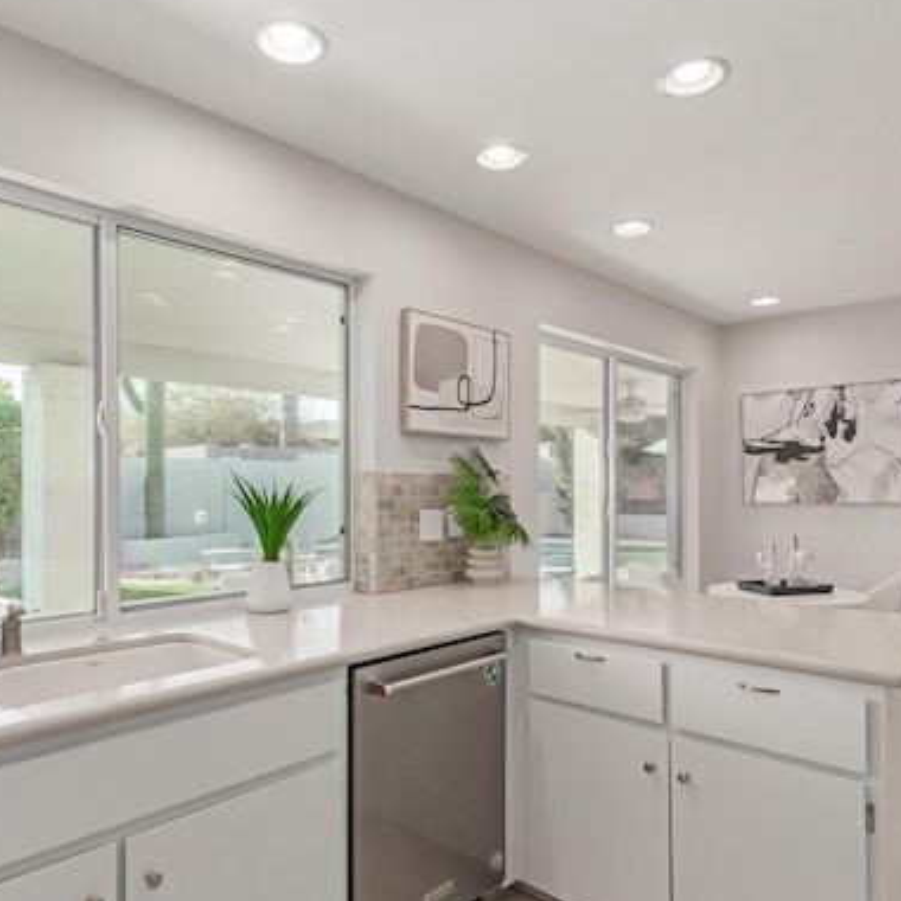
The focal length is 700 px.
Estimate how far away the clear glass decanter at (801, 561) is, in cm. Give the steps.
Edge pixels: (797, 535), (796, 588)
Physical size ≈ 27.3 cm
Size in pixels = √((797 - 796)² + (588 - 535)²) = 53 px
Distance = focal length · physical size / size in pixels = 700 · 27.3 / 53 = 360.6 cm
